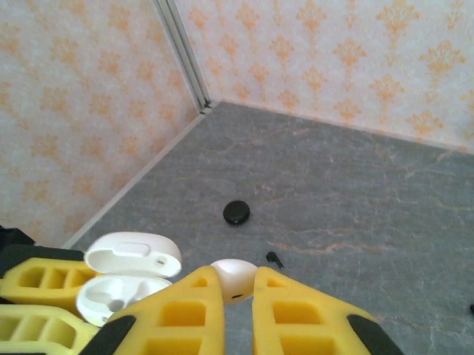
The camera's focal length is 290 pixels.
toward the black disc at pixel 235,214, the camera-relative depth direction for the white charging case at pixel 135,260: farther
direction to move the black disc at pixel 235,214 to reach the white charging case at pixel 135,260, left or right: left
